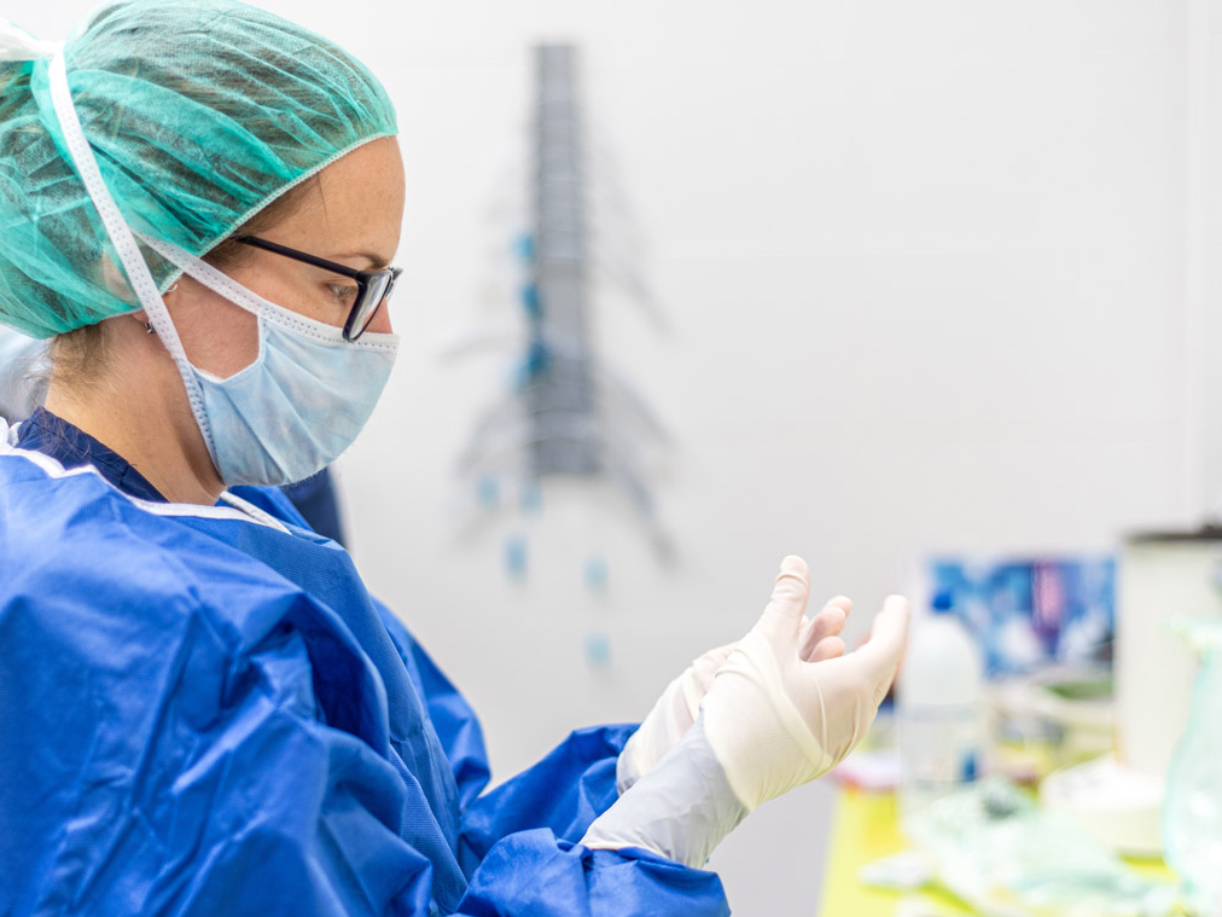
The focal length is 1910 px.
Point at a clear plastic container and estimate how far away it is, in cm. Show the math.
Pixel: (938, 709)
Edges: (924, 807), (943, 593)
Size in the image = sqrt((943 - 924)**2 + (807 - 593)**2) = 215 px
Real size ~ 18.8 cm
Distance = focal length * real size / size in the image = 1910 * 18.8 / 215 = 167.0 cm
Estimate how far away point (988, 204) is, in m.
2.239
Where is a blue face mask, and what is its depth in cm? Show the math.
Pixel: (284, 387)
Edges: (151, 239), (337, 454)
Size in the image = sqrt((337 - 151)**2 + (454 - 239)**2) = 284 px
Real size ~ 15.8 cm
Distance = focal length * real size / size in the image = 1910 * 15.8 / 284 = 106.3 cm
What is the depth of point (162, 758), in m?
0.880
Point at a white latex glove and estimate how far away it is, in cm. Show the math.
Pixel: (758, 730)
Edges: (593, 848), (900, 596)
Size in the image = sqrt((900 - 593)**2 + (848 - 596)**2) = 397 px
Real size ~ 21.3 cm
Distance = focal length * real size / size in the image = 1910 * 21.3 / 397 = 102.5 cm
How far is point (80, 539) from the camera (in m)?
0.919
